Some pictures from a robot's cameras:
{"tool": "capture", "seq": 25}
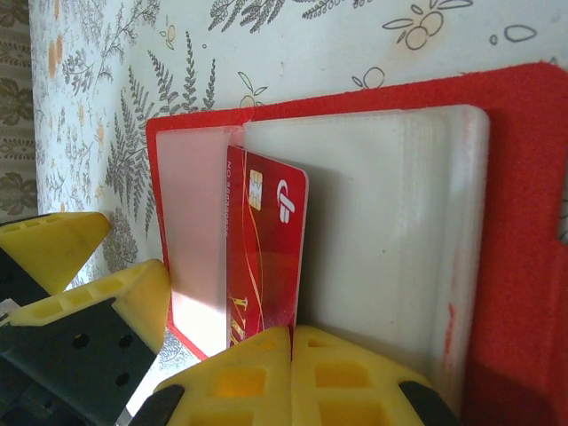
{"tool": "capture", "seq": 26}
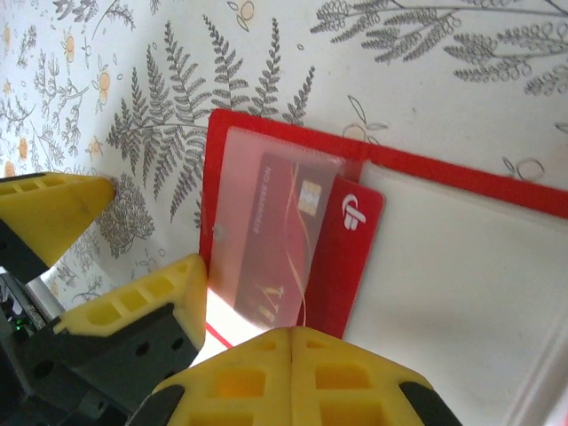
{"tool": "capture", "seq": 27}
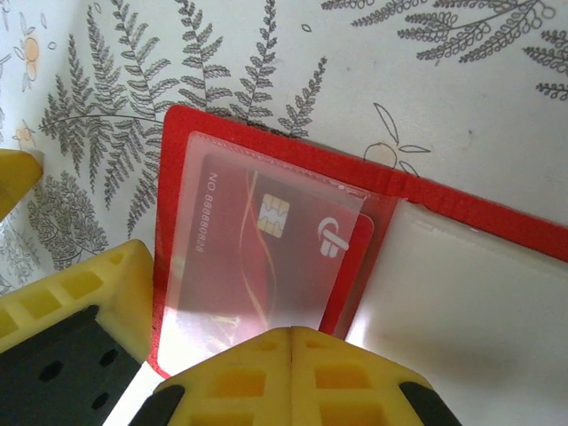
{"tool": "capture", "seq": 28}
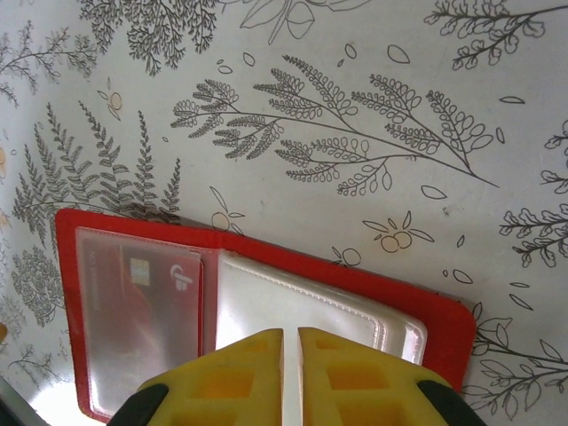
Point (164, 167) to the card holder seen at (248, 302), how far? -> approximately 65 millimeters
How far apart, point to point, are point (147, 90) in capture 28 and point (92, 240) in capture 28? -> approximately 66 millimeters
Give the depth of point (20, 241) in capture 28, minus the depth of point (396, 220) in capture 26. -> 111 millimeters
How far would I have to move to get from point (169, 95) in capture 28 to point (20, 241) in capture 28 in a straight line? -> approximately 171 millimeters
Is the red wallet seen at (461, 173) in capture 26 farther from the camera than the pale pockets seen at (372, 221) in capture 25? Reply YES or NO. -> YES
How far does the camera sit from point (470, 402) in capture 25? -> approximately 72 millimeters
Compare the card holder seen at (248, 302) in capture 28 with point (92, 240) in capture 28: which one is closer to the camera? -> the card holder seen at (248, 302) in capture 28
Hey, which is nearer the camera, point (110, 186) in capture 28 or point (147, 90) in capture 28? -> point (147, 90) in capture 28
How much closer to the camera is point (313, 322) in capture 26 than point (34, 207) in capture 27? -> 66 millimeters
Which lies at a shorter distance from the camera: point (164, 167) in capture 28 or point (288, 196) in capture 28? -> point (288, 196) in capture 28
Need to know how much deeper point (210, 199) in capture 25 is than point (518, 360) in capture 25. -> approximately 71 millimeters
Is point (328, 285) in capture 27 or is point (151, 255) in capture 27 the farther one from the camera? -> point (151, 255) in capture 27
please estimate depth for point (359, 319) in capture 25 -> approximately 82 millimeters
